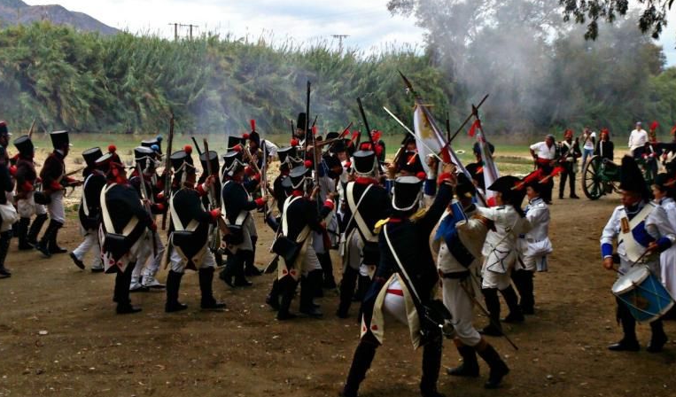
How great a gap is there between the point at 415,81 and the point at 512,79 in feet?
17.3

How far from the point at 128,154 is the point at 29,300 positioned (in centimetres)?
1624

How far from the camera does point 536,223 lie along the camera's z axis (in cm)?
870

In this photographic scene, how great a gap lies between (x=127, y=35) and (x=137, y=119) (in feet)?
11.4

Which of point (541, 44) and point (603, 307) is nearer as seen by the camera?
point (603, 307)

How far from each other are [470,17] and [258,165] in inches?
1185

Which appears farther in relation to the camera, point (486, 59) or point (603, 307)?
point (486, 59)

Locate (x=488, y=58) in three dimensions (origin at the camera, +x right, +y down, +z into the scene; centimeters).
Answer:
(759, -703, 4011)

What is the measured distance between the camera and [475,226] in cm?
621

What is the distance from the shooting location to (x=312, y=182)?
382 inches

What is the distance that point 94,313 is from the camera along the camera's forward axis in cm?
888

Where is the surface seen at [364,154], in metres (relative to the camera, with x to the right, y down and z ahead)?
(0.28, -0.46, 8.23)

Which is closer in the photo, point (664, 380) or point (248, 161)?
point (664, 380)

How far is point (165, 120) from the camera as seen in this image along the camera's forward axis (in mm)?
30174

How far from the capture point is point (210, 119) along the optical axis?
31309 mm

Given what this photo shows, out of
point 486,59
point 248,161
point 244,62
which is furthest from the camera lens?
point 486,59

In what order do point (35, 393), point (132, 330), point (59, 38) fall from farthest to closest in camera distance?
point (59, 38) → point (132, 330) → point (35, 393)

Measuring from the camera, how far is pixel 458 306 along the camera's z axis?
21.4ft

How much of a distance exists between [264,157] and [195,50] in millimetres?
21619

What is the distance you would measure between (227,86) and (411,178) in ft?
87.8

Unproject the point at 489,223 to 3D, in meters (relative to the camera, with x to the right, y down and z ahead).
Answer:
(1.19, 0.20, 6.22)

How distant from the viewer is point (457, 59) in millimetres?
40167

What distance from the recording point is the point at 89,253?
1266 cm
